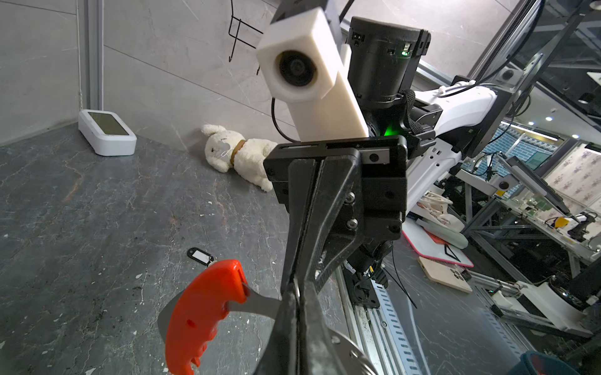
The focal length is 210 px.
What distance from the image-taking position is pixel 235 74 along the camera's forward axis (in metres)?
0.608

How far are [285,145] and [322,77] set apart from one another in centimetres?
7.9

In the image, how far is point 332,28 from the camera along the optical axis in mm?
98

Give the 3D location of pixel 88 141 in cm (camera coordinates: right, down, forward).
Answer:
(-49.6, -7.8, 49.2)

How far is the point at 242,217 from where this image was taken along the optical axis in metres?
0.513

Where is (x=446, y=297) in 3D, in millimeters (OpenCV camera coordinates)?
(407, 312, 586)

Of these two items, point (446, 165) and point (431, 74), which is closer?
point (446, 165)

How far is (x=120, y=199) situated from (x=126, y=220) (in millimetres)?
55

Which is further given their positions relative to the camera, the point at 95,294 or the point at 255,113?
the point at 255,113

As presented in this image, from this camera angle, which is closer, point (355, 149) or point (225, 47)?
point (355, 149)

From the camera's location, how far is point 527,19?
56.2cm

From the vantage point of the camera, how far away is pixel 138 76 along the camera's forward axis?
59.1cm

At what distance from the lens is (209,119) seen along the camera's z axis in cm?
65.7

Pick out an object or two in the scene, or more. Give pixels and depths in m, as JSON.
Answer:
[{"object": "keys", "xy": [200, 256], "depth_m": 0.385}]

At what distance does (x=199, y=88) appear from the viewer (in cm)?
61.8

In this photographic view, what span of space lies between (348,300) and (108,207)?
1.635ft

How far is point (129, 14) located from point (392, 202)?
74.4 centimetres

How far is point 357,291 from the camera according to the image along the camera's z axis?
0.455 meters
